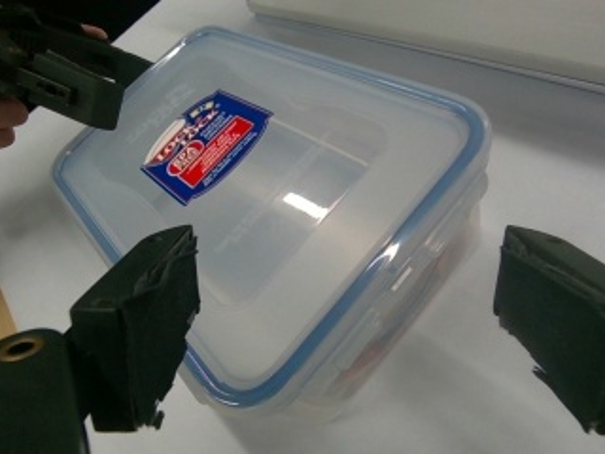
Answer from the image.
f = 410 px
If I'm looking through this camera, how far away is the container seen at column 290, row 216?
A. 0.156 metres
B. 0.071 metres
A
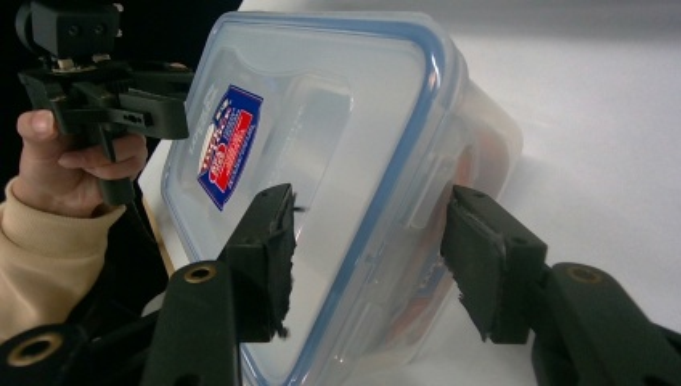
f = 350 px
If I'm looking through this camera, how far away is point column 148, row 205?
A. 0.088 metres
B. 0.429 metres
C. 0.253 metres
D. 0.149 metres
B
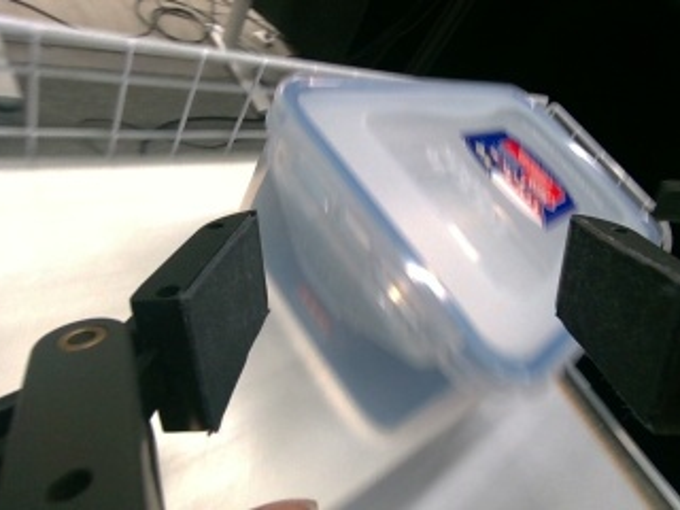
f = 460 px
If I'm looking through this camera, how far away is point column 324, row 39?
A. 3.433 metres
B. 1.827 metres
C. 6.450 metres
B
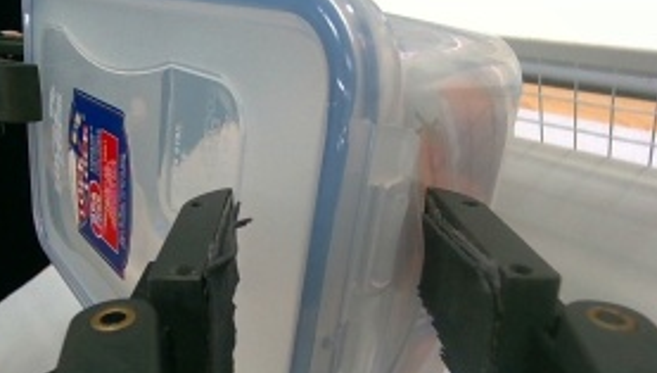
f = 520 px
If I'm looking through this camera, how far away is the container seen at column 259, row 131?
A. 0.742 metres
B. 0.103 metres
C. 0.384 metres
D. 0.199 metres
B
